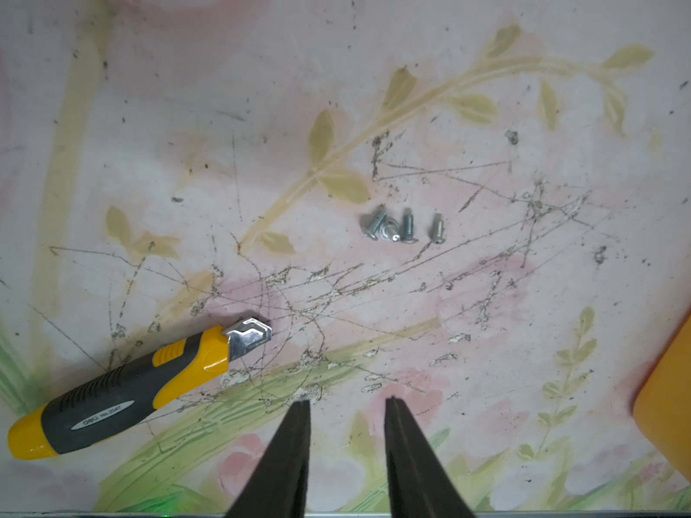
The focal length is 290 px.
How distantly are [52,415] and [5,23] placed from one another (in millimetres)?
182

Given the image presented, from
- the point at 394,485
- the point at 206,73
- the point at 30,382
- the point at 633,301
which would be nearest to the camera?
the point at 394,485

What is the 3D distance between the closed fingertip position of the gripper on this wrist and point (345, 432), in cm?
16.0

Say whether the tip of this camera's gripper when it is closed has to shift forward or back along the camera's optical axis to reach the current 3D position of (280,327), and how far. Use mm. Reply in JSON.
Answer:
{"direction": "forward", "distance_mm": 94}

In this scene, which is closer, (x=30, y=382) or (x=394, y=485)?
(x=394, y=485)

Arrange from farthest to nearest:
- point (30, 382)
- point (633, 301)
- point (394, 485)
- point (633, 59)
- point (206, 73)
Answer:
point (633, 301) > point (30, 382) > point (633, 59) > point (206, 73) > point (394, 485)

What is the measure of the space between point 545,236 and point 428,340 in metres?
0.10

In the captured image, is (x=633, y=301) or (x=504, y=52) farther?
(x=633, y=301)

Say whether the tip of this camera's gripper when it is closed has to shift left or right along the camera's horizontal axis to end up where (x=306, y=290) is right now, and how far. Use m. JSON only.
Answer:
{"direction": "left", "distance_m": 0.025}

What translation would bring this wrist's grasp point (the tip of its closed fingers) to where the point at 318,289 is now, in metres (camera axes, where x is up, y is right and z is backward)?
(0.031, -0.018, -0.087)

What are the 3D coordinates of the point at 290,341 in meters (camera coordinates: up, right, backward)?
(-0.051, -0.037, -0.195)

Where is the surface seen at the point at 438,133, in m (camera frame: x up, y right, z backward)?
(0.064, 0.050, -0.157)

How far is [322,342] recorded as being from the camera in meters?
0.20

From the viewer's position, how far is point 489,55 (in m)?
0.15

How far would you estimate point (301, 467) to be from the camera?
8.1 centimetres

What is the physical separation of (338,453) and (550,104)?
0.893 ft

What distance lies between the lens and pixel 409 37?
139 mm

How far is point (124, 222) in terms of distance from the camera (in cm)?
15.4

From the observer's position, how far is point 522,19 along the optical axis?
14.2 cm

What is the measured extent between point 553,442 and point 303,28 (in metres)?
0.37

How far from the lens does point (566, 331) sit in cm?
22.5

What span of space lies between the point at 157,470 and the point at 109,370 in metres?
0.09

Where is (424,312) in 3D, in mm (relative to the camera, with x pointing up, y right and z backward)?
(-34, 54, -201)

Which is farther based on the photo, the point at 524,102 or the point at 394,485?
the point at 524,102

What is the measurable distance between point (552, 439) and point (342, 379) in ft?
0.72

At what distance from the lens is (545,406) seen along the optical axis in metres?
0.26

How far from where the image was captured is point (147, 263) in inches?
6.44
